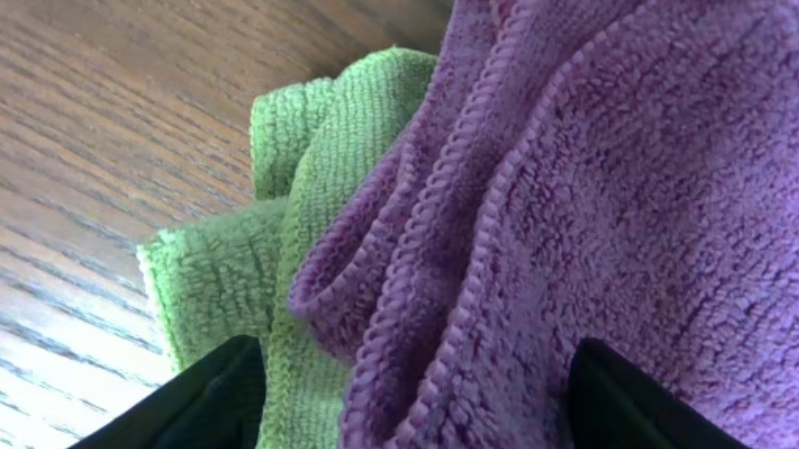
Question: Left or right of the claw is the cloth seen at (x=655, y=207)?
Answer: I'm going with right.

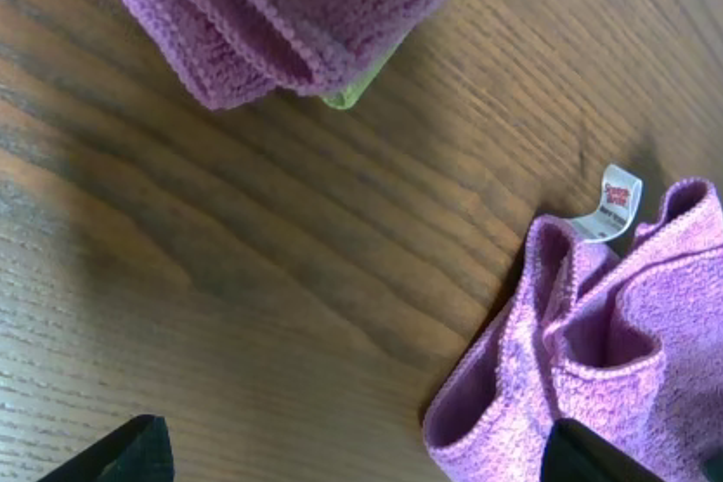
Question: Left or right of the claw is the white tag seen at (x=599, y=226)?
Answer: I'm going with right.

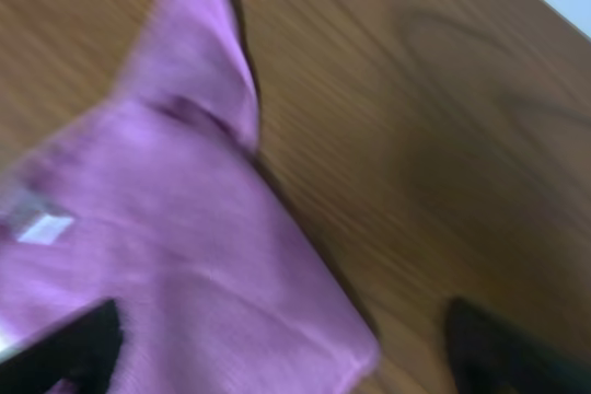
Question: Left or right of the claw is the cloth seen at (x=184, y=244)?
Answer: I'm going with left.

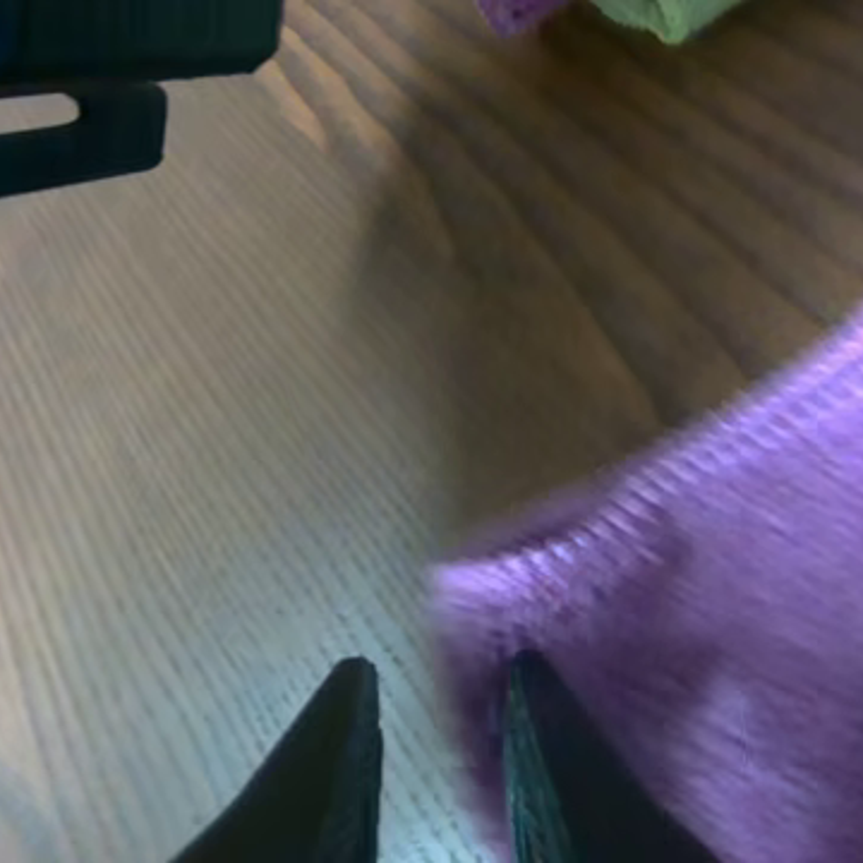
Question: Left or right of the claw is the cloth seen at (x=857, y=607)?
Answer: I'm going with right.

